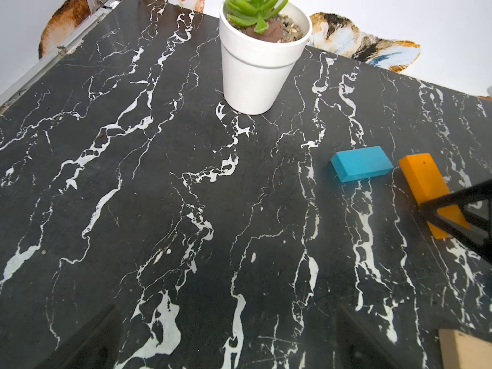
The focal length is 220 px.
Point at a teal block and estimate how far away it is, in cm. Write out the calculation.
Pixel: (356, 164)
Edges: (334, 168), (388, 159)
Size in pixels = sqrt((388 - 334)**2 + (168 - 159)**2) = 55 px
True size ~ 6.3 cm
Depth = focal length * true size / size in pixels = 220 * 6.3 / 55 = 25.2 cm
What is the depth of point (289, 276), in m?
0.191
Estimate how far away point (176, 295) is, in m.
0.174
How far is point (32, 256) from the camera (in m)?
0.174
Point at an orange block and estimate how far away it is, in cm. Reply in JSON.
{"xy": [428, 187], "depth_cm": 21.7}
